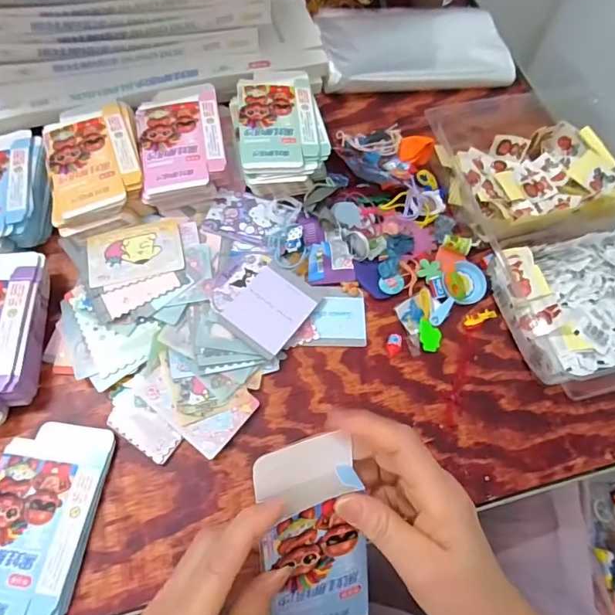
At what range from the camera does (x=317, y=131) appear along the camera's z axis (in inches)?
19.52

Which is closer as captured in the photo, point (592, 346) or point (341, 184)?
point (592, 346)

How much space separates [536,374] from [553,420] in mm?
44

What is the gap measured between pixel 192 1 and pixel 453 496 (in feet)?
1.67

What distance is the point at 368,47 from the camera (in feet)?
1.95

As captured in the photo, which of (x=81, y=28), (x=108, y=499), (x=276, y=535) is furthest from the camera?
(x=81, y=28)

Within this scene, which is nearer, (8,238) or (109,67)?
(8,238)

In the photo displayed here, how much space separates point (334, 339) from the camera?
17.11 inches

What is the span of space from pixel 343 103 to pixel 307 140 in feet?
0.39

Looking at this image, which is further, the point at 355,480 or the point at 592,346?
the point at 592,346

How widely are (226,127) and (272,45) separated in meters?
0.13

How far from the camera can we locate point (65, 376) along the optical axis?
40.5 centimetres

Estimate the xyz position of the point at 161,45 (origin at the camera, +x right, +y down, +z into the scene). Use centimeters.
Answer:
(-16.2, -29.2, 49.7)

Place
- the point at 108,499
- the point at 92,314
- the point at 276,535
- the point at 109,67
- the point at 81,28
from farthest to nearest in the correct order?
the point at 109,67 → the point at 81,28 → the point at 92,314 → the point at 108,499 → the point at 276,535

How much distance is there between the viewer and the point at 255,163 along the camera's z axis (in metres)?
0.47

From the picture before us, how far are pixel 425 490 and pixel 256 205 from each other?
333 mm

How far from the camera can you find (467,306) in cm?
45.8

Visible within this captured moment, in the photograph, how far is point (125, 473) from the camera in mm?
376

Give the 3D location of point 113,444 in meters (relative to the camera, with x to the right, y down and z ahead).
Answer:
(-0.162, 0.115, 0.377)

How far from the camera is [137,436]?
0.38 metres

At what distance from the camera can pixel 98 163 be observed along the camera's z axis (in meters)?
0.45

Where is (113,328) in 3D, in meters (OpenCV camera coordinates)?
(-0.176, 0.019, 0.409)

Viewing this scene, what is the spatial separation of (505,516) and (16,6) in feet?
2.30
